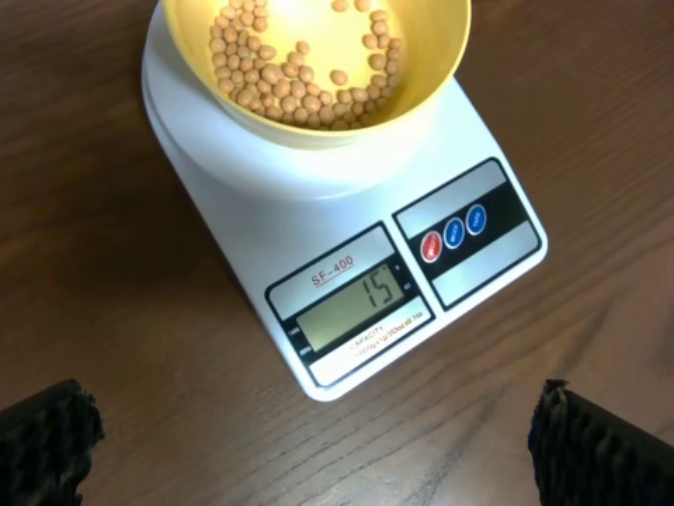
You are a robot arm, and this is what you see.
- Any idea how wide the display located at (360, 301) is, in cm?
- 1.8 cm.
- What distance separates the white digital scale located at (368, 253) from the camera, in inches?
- 8.7 in.
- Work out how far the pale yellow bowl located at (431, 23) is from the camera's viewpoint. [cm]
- 19.8 cm.
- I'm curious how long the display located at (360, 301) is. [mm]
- 50 mm.
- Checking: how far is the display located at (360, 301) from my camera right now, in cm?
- 21.9 cm.
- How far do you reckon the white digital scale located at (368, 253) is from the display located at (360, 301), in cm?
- 2.3 cm.
